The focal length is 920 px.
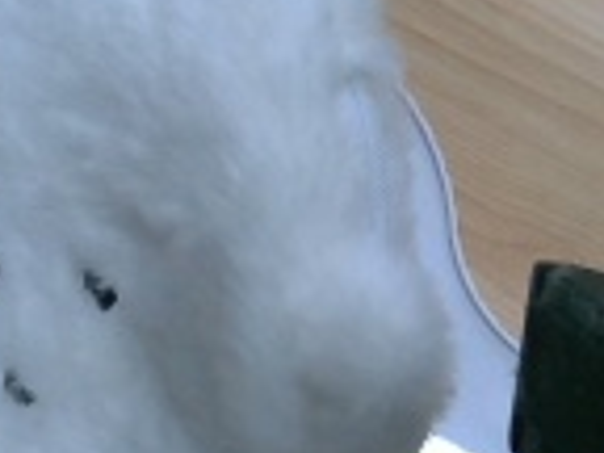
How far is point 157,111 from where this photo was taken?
13.0 cm

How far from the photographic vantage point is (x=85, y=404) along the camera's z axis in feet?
0.494

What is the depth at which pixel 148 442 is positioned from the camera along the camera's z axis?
0.142m

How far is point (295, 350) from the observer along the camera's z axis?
122 mm

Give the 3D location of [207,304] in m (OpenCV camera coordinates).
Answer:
(-0.014, 0.011, 0.128)

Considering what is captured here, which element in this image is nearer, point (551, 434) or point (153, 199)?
point (551, 434)

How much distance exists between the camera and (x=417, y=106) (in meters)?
0.305

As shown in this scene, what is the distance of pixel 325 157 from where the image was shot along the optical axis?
0.124m

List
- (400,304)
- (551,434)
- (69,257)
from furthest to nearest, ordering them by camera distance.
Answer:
(69,257)
(400,304)
(551,434)

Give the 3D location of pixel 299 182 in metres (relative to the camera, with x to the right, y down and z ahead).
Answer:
(-0.001, -0.006, 0.122)

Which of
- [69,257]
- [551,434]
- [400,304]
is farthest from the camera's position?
[69,257]

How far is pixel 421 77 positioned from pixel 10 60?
0.195 meters

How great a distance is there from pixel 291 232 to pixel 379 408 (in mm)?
26

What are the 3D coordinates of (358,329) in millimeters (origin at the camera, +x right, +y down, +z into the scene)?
(7, 13, 121)

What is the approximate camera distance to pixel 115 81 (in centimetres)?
13.3

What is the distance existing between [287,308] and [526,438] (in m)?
0.035

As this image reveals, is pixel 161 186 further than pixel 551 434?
Yes

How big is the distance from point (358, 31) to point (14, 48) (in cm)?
5.4

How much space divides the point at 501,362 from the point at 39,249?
0.168 m

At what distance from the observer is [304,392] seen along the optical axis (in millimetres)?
123

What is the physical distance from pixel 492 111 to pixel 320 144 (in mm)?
203

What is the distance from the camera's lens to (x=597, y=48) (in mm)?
328
